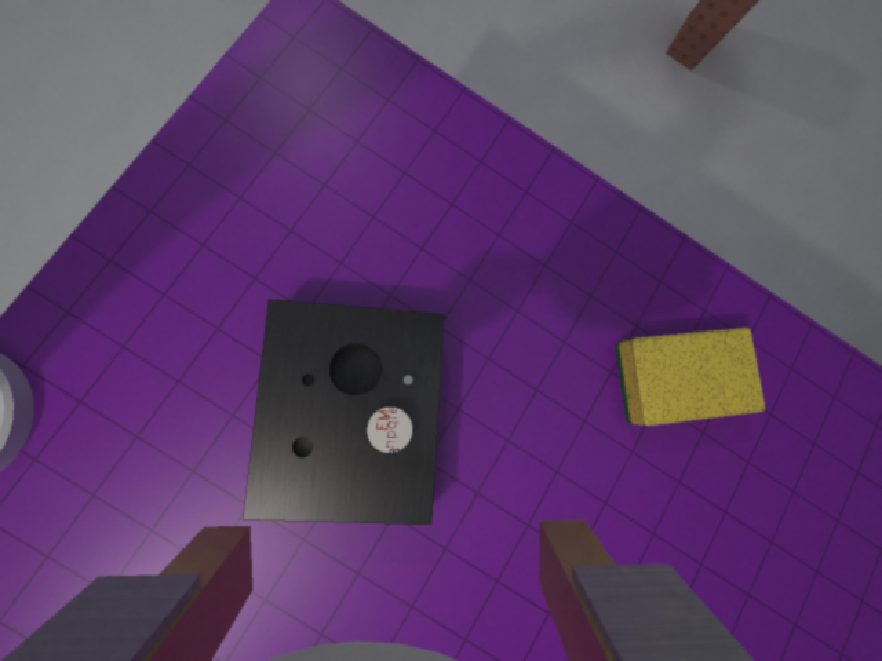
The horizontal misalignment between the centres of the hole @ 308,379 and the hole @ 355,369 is 0.03 metres.
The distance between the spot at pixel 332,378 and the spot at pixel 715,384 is 0.26 metres.
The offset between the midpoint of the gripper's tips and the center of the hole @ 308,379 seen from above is 0.07 metres.
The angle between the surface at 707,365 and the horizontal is 0°.
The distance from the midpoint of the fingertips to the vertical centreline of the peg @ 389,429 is 0.03 metres.
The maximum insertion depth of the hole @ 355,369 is 0.03 metres.
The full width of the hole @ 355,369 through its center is 0.03 metres.
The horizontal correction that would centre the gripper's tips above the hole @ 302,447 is 0.05 metres.
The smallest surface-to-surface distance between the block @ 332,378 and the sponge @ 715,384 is 0.13 metres.
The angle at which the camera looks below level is 79°.
